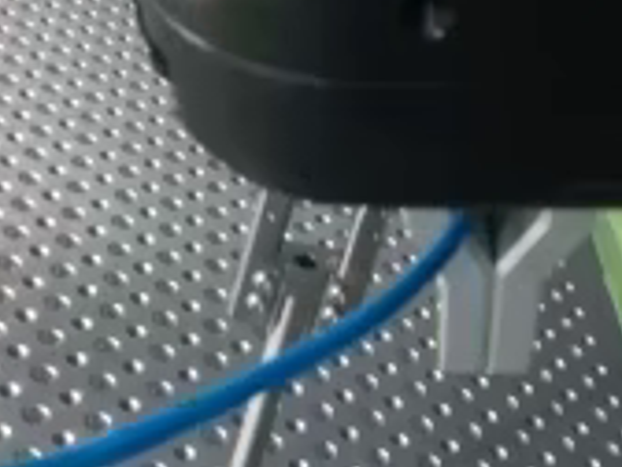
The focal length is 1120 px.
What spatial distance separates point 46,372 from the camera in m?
0.405

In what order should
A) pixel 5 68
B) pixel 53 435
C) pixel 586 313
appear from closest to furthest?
1. pixel 53 435
2. pixel 586 313
3. pixel 5 68

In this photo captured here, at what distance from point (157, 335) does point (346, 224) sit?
0.128 meters

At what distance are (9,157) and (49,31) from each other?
12.7 cm

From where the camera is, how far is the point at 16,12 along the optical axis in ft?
2.024

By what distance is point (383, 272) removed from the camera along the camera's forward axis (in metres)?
0.505

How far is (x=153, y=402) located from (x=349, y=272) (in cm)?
14.2

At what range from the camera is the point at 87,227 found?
1.568 feet

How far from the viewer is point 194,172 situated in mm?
536

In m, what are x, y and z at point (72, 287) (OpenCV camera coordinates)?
(-0.092, 0.021, 0.444)

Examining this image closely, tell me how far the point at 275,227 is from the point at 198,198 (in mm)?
251

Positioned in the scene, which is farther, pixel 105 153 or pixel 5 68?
pixel 5 68

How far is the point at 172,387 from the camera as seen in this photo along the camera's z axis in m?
0.411

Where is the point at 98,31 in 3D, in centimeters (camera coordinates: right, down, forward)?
(-11.4, -10.8, 62.5)

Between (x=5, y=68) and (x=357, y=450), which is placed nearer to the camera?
(x=357, y=450)

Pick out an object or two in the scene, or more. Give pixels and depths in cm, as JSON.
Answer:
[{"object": "fork-topped post", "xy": [249, 435], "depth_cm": 30.9}]

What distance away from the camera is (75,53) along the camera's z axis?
0.598 meters

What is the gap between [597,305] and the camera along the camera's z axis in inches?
20.76
